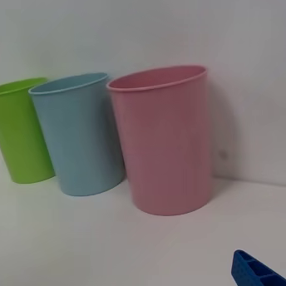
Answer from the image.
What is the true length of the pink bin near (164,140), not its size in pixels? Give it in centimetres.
Roughly 26.7 cm at its longest.

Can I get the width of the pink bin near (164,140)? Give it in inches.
Something like 5.9 in.

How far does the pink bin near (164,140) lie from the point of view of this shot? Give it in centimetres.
It's 50.4 cm away.

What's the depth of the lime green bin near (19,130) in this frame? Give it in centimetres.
Roughly 73.7 cm.

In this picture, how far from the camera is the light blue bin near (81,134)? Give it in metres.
About 0.624 m.

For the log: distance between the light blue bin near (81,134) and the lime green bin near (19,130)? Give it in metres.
Close to 0.190 m.

